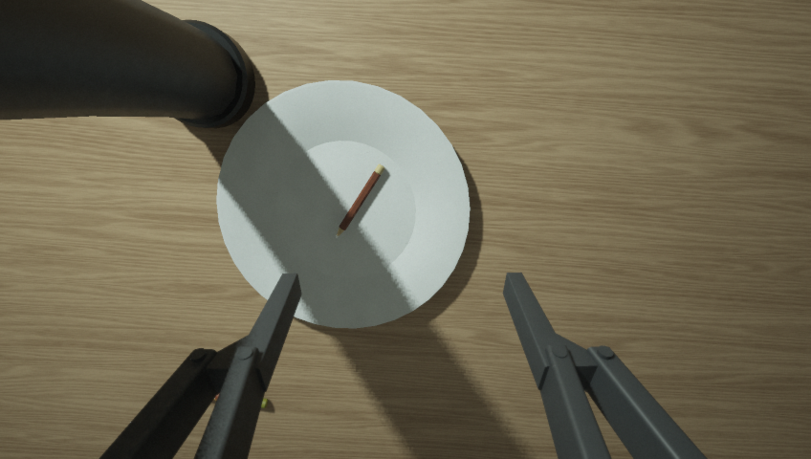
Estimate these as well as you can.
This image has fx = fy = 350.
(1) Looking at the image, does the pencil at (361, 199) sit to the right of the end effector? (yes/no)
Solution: No.
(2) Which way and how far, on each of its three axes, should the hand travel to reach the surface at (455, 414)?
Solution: Right by 0.064m; down by 0.312m; forward by 0.123m.
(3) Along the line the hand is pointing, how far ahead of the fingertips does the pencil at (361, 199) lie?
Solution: ~0.191m.
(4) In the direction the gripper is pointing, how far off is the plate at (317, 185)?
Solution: ~0.202m.
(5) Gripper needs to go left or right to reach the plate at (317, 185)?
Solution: Left.
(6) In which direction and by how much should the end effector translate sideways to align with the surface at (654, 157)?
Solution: Right by 0.253m.
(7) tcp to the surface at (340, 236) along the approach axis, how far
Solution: ~0.186m.
